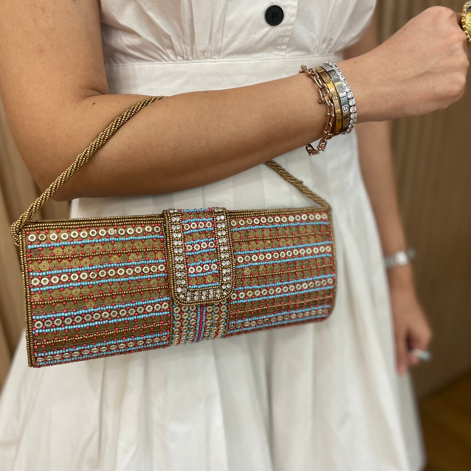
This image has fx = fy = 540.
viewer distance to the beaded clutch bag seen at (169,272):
447 mm
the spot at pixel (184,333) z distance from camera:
464 mm
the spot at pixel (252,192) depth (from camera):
506 mm
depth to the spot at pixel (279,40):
489 mm
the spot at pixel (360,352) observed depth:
585 mm
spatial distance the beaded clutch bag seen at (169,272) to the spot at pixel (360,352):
252 mm
